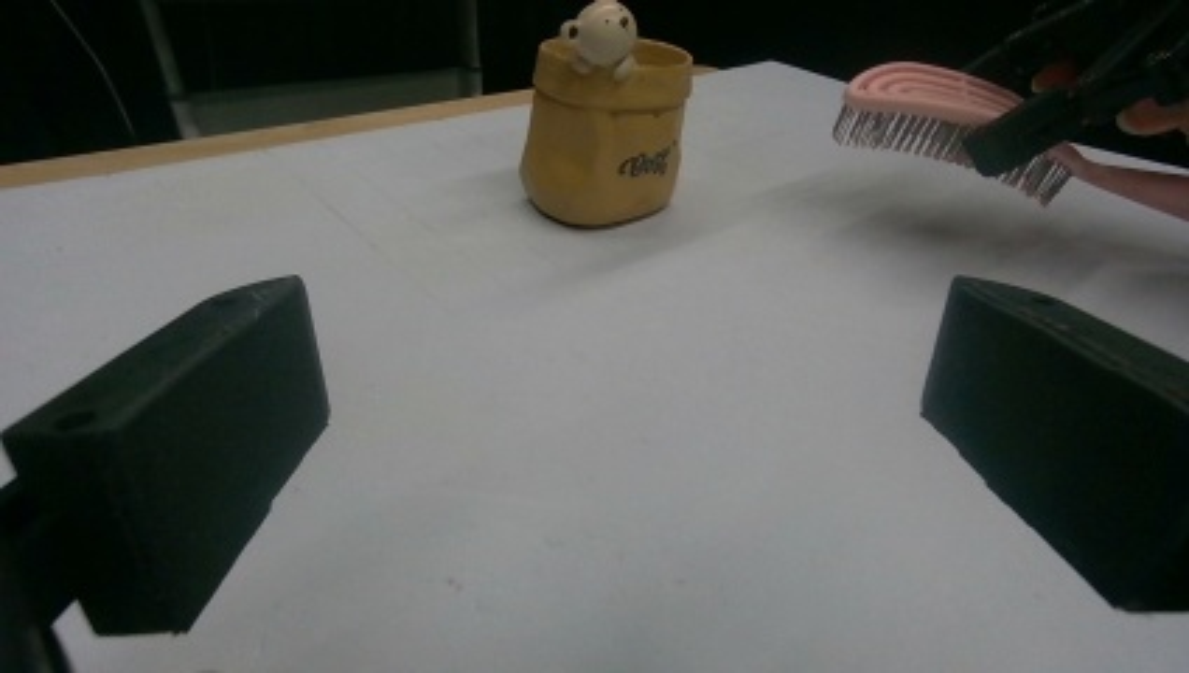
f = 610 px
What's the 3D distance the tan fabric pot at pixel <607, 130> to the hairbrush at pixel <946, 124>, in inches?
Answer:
Looks like 6.5 in.
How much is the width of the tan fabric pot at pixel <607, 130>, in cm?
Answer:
Something like 7.4 cm.
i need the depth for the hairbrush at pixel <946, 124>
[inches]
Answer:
Somewhere near 11.6 in.
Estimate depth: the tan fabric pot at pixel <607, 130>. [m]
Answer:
The camera is 0.281 m from the tan fabric pot at pixel <607, 130>.
